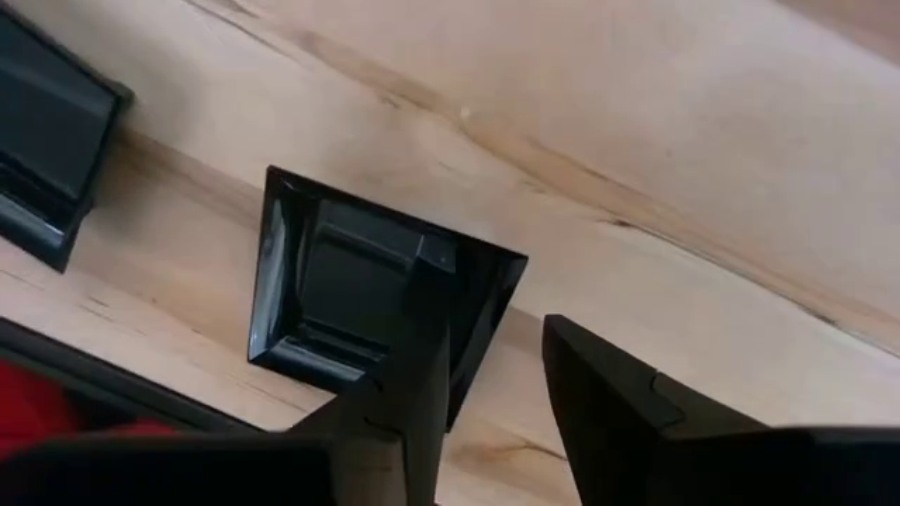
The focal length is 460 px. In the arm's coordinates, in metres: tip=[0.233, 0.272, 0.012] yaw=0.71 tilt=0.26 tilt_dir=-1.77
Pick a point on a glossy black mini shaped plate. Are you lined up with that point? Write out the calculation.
Glossy black mini shaped plate: at (63, 104)
Going straight down, the gripper lands at: (507, 292)
Error right in the image ≈ -0.111 m
Error up in the image ≈ 0.048 m
Image right, in the arm's axes = (cos(yaw), sin(yaw)) = (cos(0.71), sin(0.71)) = (0.758, 0.652)
Image up, in the arm's axes = (-sin(yaw), cos(yaw)) = (-0.652, 0.758)
Move = error right × image right + error up × image up = -0.111 × (0.758, 0.652) + 0.048 × (-0.652, 0.758) = (-0.115, -0.036) m
Goal = tip + move = (0.233, 0.272) + (-0.115, -0.036) = (0.118, 0.236) m
Length of the move = √((-0.115)² + (-0.036)²) = 0.121 m
Lined up (within 0.02 m)? 0.121 ≥ 0.02, so no
